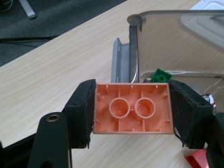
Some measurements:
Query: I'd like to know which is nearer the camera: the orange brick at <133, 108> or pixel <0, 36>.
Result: The orange brick at <133, 108>.
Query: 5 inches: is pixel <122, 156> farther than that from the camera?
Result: Yes.
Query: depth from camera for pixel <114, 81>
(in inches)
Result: About 7.2 inches.
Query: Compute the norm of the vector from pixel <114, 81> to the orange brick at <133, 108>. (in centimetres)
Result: About 9.1 centimetres.
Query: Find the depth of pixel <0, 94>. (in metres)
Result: About 0.320 metres.
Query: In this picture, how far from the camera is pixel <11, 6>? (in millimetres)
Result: About 1604 millimetres.
